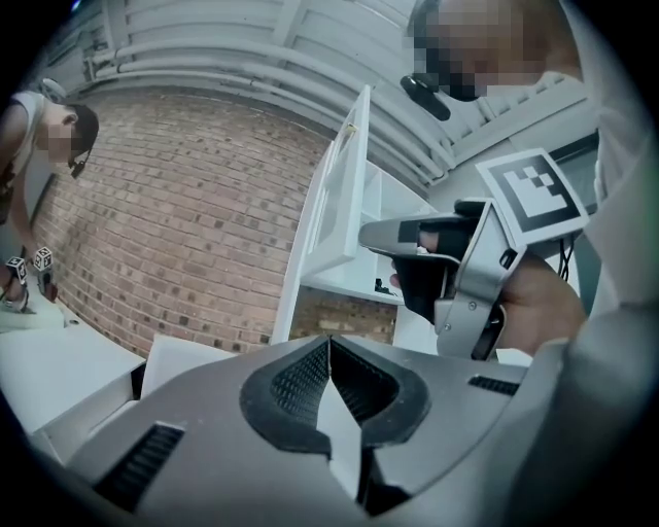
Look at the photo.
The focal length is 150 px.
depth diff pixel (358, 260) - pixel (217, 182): -10.4 cm.
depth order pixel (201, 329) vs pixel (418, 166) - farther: Pixel (418, 166).
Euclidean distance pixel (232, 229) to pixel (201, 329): 48.5 cm.
